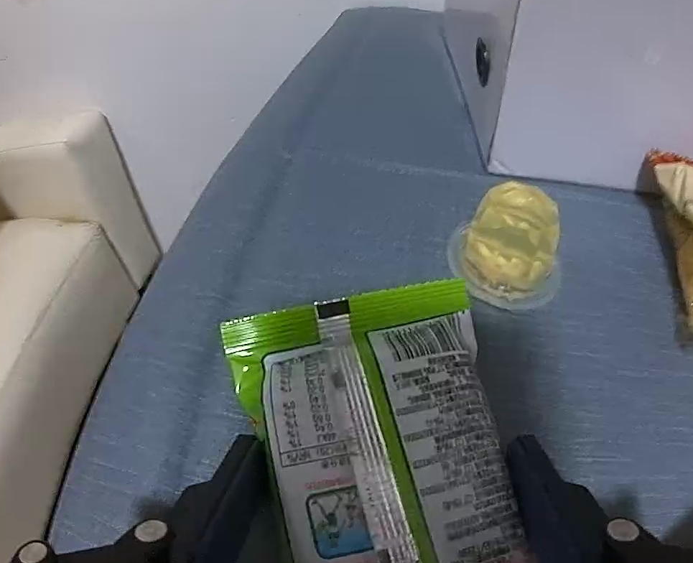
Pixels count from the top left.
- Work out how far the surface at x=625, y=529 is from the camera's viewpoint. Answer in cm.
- About 6.4 cm from the camera.
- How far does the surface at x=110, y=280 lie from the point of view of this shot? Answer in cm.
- About 67.1 cm.
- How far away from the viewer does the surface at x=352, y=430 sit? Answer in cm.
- Looks like 10.7 cm.
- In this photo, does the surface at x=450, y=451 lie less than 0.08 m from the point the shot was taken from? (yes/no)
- no
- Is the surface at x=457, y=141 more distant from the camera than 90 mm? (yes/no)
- yes
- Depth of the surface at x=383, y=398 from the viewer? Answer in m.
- That's 0.113 m.
